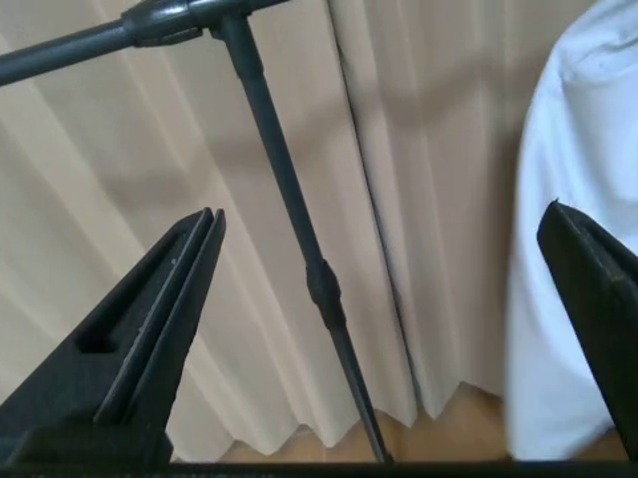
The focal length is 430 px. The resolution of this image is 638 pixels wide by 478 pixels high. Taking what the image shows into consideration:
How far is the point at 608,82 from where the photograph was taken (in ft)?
1.264

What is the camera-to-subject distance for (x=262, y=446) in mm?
1198

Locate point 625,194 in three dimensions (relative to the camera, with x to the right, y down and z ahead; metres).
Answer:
(0.319, -0.047, 0.427)

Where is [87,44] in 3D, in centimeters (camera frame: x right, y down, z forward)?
(-15.4, -13.0, 29.7)

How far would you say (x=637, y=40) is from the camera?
366mm

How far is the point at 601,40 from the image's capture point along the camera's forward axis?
0.379 meters

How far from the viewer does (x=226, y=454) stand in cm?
120.1

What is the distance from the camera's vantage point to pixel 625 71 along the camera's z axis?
14.78 inches

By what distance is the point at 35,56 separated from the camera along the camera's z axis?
301mm

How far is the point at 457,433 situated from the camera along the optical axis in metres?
1.102

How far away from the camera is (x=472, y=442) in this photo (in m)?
1.075
